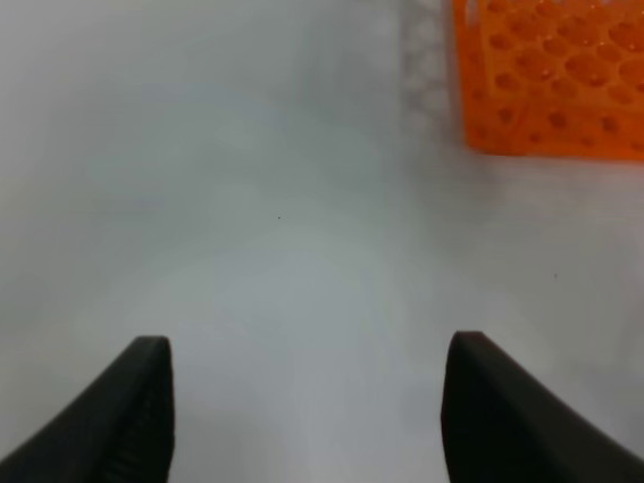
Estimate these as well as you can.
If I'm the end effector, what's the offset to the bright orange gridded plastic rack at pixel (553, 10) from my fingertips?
Right by 7.0 inches / up by 0.7 inches / forward by 15.4 inches
